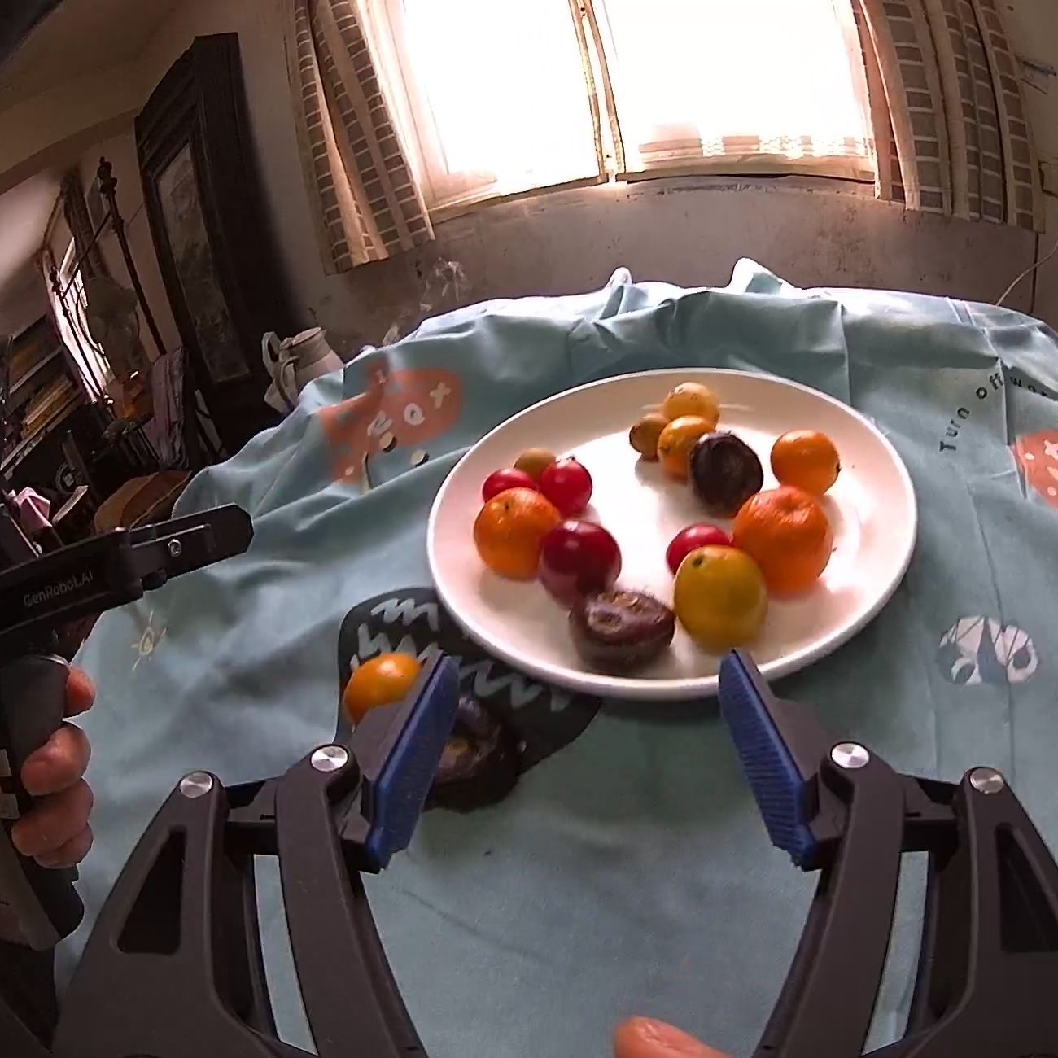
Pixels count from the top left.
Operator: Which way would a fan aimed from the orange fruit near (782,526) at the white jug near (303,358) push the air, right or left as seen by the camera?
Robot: Left
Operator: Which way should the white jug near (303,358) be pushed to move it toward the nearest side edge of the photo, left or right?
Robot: Left
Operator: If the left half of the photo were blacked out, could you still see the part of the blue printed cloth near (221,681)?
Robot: No
